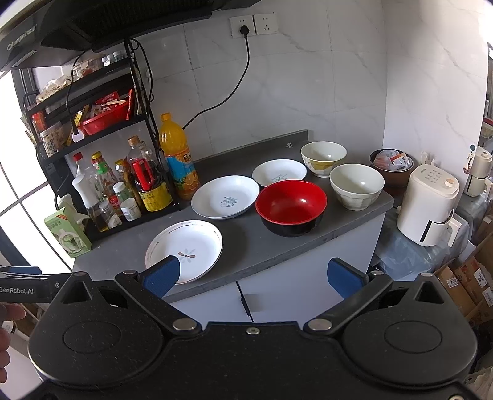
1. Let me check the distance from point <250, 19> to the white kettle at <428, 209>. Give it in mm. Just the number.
935
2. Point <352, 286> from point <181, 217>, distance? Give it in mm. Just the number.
646
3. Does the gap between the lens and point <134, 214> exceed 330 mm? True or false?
True
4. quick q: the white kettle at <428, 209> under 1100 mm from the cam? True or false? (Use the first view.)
True
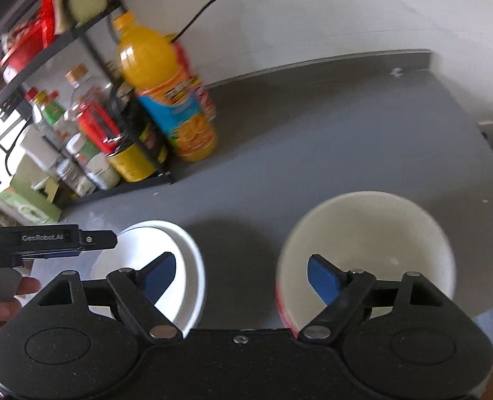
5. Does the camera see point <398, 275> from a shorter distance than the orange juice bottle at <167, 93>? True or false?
True
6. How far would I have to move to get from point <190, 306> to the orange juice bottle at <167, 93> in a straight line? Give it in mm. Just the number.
298
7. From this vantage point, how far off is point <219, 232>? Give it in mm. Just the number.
393
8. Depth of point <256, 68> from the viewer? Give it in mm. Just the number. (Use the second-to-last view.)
756
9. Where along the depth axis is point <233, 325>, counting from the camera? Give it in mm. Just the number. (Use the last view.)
316
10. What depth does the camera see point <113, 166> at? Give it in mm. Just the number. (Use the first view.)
741
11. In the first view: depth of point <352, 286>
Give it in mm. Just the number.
97
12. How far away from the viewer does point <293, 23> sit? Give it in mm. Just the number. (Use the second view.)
415
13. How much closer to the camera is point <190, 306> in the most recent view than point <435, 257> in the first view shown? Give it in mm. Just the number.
384
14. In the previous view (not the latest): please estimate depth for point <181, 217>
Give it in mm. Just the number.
681
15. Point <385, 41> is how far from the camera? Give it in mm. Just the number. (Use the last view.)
428
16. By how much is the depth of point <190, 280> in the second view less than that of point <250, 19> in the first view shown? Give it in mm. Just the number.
333
